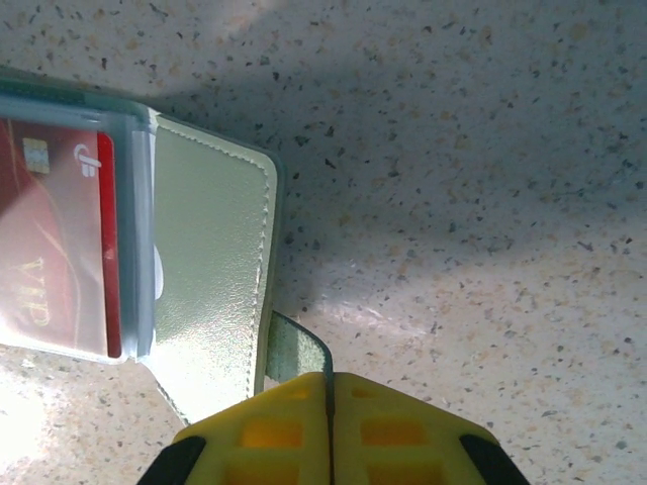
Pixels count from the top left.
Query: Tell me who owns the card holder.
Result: I can't tell who owns it from the photo.
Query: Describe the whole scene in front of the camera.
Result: An open green card holder with a stitched edge lies on a pale speckled surface, with a red chip card visible in a clear plastic sleeve on the left. The tips of a yellow gripper reach in from the bottom, and a soft shadow falls across the upper part of the surface.
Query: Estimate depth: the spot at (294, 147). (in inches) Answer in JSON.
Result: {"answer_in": 5.1}
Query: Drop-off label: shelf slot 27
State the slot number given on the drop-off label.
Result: Slot 27
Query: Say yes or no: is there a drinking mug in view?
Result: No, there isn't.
